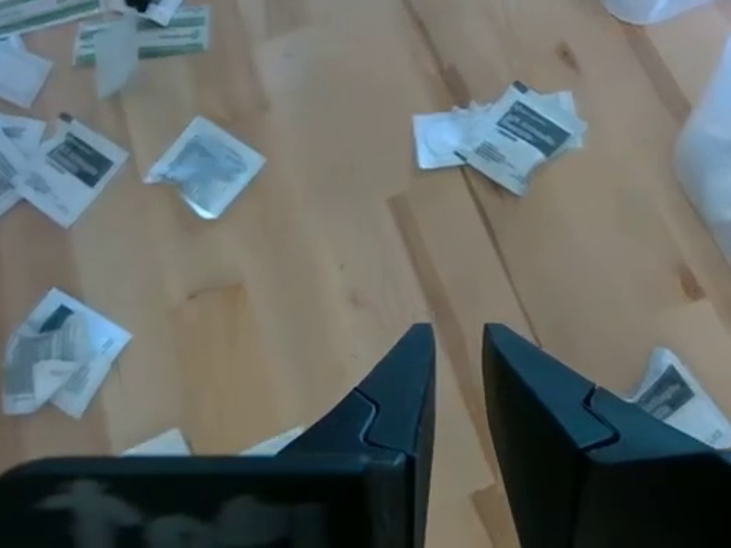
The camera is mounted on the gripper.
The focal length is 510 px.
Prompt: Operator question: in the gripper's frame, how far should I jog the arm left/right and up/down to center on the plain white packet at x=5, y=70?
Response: It's 10.9 inches to the left and 2.3 inches up.

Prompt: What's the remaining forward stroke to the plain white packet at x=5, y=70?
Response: Around 9.8 inches to go.

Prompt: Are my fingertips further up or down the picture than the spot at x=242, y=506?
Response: In the picture, the fingertips appear further up.

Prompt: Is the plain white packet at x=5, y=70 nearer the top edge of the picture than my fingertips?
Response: Yes.

